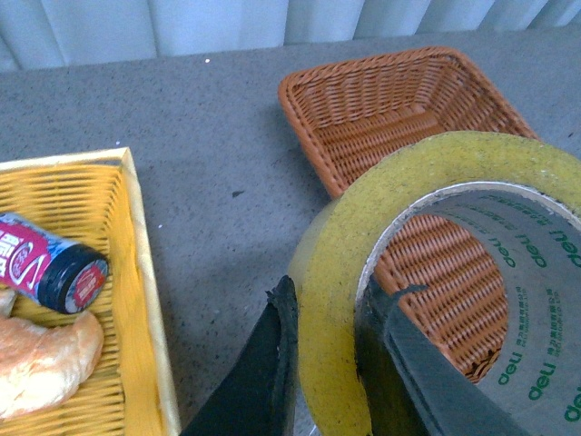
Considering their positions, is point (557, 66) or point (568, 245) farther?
point (557, 66)

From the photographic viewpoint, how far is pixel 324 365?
0.088 meters

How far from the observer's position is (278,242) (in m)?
0.343

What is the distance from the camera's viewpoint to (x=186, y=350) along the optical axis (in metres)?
0.280

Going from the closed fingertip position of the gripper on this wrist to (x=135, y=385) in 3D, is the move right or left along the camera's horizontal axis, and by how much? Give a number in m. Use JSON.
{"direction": "left", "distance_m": 0.110}

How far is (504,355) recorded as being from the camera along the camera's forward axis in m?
0.134

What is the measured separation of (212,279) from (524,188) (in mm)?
259

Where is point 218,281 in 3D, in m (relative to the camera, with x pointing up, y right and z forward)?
(-0.049, -0.062, 0.313)

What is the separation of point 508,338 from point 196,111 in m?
0.375

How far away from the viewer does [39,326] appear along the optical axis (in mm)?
232

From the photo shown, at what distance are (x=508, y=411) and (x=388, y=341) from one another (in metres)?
0.081

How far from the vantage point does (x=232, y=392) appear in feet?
0.200

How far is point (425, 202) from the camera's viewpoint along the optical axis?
0.095m

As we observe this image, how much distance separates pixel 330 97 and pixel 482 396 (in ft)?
1.238

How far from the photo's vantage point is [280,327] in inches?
3.05

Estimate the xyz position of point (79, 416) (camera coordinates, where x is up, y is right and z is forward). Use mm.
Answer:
(-128, -141, 239)

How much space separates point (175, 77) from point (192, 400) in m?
0.355

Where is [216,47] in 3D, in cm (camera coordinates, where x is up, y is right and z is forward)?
(22.8, -9.6, 46.7)

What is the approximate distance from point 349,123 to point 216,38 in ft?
0.668

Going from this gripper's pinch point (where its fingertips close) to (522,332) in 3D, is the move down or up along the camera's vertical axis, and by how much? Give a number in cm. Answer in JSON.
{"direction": "down", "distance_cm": 2.2}

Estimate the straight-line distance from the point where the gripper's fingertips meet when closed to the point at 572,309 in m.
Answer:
0.085

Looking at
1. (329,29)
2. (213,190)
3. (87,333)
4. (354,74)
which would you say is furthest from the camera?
(329,29)

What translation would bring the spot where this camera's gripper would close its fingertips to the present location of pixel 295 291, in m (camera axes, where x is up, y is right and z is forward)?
(0.001, -0.009, -0.009)

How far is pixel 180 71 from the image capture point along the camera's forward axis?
1.445 ft

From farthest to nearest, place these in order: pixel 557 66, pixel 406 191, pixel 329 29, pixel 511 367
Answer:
1. pixel 557 66
2. pixel 329 29
3. pixel 511 367
4. pixel 406 191

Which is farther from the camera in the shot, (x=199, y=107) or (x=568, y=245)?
(x=199, y=107)

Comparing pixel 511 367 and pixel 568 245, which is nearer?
pixel 568 245
